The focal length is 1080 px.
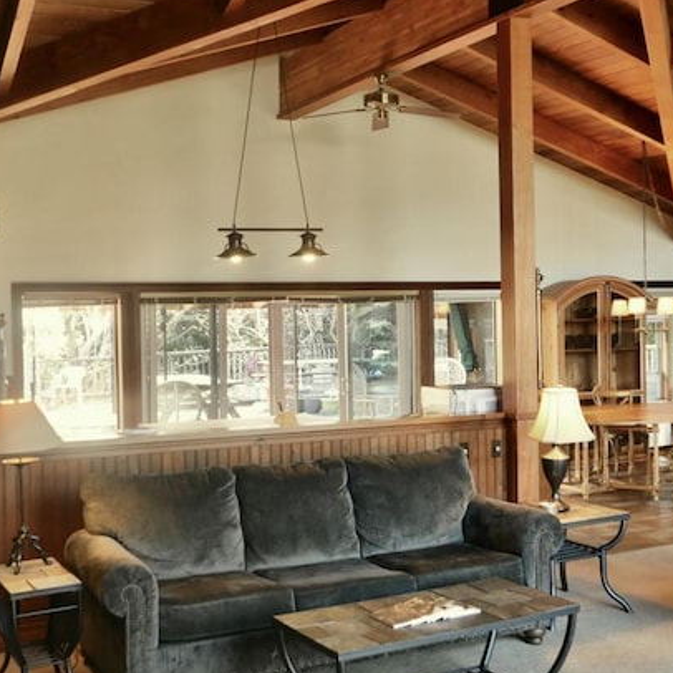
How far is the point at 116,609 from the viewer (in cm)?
423

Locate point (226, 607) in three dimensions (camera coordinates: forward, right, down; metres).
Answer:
(4.42, -0.44, 1.10)

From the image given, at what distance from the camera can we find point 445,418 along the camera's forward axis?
20.8ft

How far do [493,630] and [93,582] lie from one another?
1.58 m

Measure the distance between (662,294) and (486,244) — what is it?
2.26m

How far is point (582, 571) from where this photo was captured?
6319 mm

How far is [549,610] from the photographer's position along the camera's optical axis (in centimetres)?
409

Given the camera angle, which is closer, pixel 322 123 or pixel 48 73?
pixel 48 73

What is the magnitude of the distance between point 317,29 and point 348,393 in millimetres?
3173

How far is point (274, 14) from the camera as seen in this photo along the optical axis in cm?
614

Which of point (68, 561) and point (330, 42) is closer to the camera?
point (68, 561)

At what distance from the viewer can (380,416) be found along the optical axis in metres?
9.81

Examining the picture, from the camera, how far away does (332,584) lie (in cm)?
466

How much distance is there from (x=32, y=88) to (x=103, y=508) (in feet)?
10.6

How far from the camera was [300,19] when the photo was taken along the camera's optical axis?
24.9 ft

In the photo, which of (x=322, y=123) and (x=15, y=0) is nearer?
(x=15, y=0)

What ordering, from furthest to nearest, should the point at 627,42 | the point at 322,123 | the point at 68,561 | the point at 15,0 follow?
the point at 322,123
the point at 627,42
the point at 15,0
the point at 68,561

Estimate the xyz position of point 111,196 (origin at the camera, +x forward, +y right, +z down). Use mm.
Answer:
(8770, -1799, -1127)

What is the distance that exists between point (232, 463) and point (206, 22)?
2595 millimetres

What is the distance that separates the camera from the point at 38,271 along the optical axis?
8.51 meters

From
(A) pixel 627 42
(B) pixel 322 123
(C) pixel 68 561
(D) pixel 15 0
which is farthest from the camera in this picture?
(B) pixel 322 123

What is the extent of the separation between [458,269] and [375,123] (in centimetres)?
243

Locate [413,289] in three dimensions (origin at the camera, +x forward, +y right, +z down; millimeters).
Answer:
(9884, 711, -435)
